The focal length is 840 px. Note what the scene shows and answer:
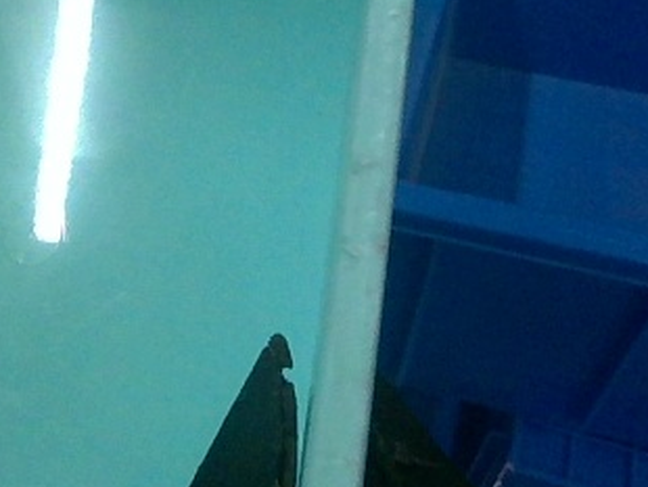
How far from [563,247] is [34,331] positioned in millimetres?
254

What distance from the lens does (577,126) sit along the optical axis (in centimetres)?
68.5

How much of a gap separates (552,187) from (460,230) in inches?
12.16

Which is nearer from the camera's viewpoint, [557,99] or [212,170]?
[212,170]

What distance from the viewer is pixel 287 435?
0.083 m

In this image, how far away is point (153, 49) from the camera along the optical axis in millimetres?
167

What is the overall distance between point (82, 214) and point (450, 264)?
25.4 cm

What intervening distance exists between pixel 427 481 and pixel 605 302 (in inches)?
13.19

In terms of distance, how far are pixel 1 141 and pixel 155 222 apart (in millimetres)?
38

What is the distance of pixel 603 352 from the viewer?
0.425 meters

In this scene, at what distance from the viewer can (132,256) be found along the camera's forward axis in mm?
160

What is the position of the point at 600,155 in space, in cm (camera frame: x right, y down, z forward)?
(21.3, -7.0, 67.2)

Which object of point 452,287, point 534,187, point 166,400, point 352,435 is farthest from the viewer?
point 534,187

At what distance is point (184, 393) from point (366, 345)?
0.276 feet

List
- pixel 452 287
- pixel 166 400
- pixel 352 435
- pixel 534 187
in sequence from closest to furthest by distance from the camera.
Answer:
pixel 352 435 < pixel 166 400 < pixel 452 287 < pixel 534 187

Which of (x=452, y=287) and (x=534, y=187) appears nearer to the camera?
(x=452, y=287)

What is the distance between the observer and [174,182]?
0.532 ft

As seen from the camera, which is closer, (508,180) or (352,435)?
(352,435)

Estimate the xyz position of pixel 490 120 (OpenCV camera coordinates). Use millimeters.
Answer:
(130, -99, 678)

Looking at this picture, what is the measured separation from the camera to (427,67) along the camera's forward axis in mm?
528

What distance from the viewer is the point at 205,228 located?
160 mm

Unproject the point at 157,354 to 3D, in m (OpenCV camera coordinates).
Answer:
(-0.031, 0.020, 0.155)

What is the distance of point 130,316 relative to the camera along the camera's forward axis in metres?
0.158
